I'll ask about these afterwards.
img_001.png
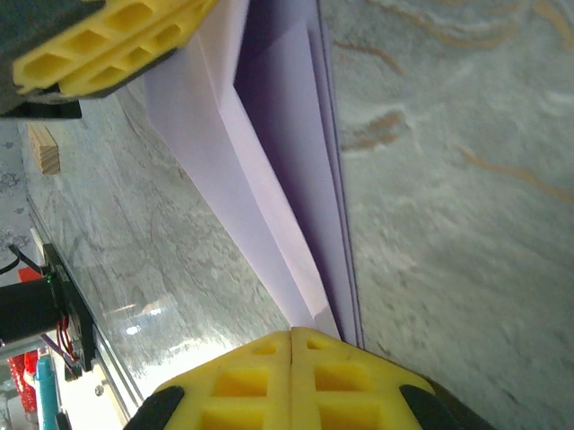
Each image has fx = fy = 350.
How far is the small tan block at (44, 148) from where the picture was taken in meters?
about 0.32 metres
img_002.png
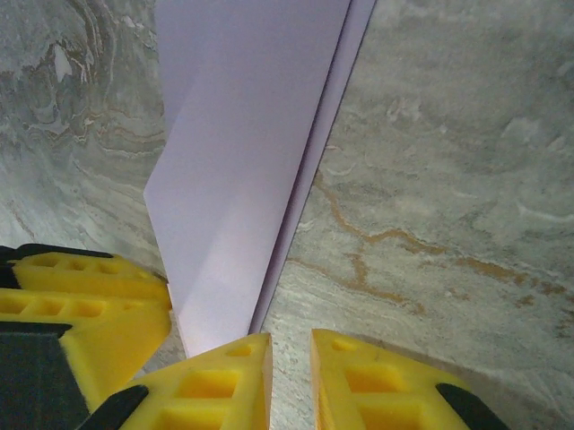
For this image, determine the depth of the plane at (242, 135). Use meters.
about 0.11 metres
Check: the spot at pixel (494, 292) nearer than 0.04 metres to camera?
no
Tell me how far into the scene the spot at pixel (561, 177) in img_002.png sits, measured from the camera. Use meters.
about 0.06 metres
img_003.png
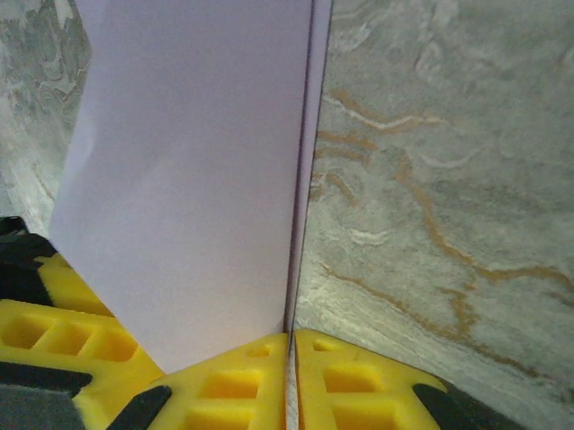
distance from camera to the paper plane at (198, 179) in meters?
about 0.09 metres
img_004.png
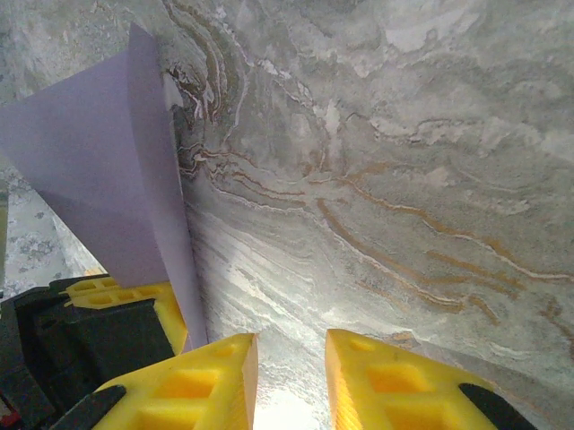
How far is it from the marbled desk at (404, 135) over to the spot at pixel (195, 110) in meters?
about 0.11 metres
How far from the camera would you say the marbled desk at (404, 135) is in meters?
about 0.09 metres
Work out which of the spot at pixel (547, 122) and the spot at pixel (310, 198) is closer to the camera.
the spot at pixel (547, 122)
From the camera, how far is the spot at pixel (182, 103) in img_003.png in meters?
about 0.09 metres
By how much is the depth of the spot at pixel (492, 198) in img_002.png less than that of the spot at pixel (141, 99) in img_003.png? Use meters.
0.03 metres
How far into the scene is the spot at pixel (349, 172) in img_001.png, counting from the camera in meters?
about 0.08 metres
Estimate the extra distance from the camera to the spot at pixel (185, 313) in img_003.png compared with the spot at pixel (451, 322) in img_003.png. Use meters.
about 0.04 metres
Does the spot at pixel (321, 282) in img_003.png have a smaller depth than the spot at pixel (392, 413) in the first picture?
no
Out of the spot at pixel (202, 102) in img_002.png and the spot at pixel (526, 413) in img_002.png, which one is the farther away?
the spot at pixel (202, 102) in img_002.png
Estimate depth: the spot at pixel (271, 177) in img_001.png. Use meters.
about 0.10 metres
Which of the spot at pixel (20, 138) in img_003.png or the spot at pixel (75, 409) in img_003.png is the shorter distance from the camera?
the spot at pixel (75, 409) in img_003.png
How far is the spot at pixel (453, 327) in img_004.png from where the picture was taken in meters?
about 0.09 metres
